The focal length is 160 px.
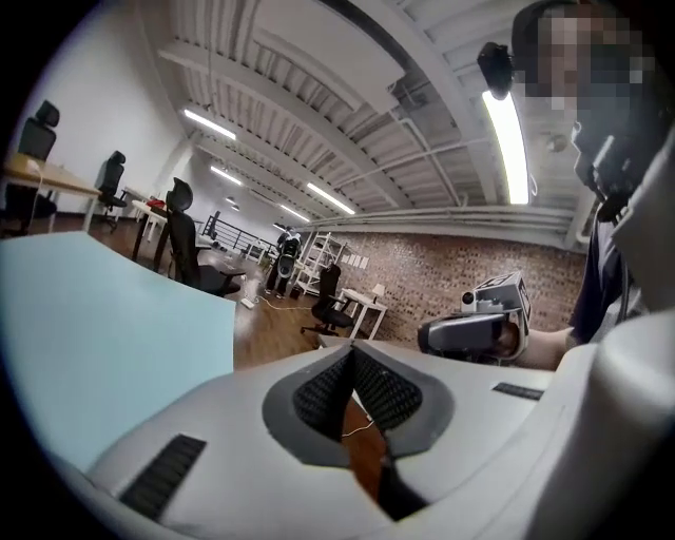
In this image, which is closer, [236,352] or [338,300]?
[236,352]

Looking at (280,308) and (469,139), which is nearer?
(469,139)

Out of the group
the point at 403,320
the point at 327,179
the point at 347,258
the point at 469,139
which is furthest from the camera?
the point at 347,258

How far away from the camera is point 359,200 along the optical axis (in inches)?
155.96

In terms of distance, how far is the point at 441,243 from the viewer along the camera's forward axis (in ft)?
8.24

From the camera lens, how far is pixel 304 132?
2192 mm

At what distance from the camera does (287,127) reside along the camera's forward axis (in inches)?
84.34

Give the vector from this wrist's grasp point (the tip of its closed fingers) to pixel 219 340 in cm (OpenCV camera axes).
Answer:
(-33.9, 14.4, 20.2)

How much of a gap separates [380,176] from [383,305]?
233.6cm

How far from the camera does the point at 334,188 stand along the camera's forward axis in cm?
363.6

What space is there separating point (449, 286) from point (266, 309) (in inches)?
112.88

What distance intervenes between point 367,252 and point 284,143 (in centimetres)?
306.7

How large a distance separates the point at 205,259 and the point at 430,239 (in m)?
4.73

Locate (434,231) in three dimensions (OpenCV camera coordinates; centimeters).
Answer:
(151.5, -56.5, 266.7)

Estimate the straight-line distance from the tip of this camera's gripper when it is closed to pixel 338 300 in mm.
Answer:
1868

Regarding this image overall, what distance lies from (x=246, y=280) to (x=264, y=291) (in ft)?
1.90

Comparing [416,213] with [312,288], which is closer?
[416,213]

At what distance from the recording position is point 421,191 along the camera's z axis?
2.58 meters

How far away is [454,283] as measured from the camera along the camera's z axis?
2.12 meters

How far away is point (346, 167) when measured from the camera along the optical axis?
9.171ft

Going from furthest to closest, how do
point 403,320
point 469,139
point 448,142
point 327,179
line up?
point 327,179, point 403,320, point 448,142, point 469,139

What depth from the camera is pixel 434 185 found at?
226.8cm

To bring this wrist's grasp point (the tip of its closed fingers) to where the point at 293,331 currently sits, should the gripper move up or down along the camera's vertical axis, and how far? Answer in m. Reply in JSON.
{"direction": "down", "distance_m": 0.911}

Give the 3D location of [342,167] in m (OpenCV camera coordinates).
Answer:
(-0.165, -1.883, 2.846)

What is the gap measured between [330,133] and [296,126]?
78.7 centimetres

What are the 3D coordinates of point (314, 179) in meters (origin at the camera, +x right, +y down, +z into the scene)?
(-0.863, -2.002, 3.523)

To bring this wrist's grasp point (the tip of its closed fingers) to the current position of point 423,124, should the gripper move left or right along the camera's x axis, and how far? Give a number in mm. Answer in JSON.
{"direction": "right", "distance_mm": 822}
